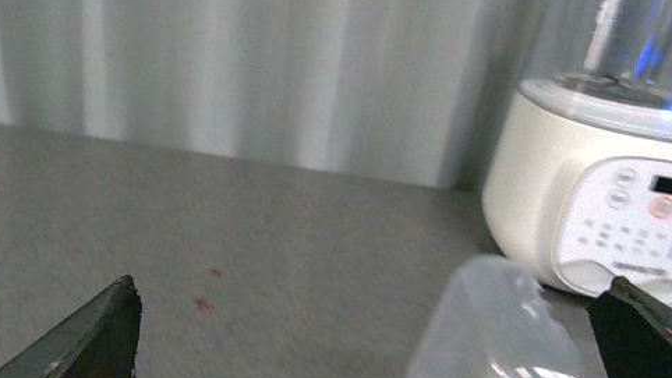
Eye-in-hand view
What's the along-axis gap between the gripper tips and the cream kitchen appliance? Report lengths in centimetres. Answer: Around 31.3 cm.
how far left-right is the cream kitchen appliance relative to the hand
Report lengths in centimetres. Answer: Right by 24.1 cm.
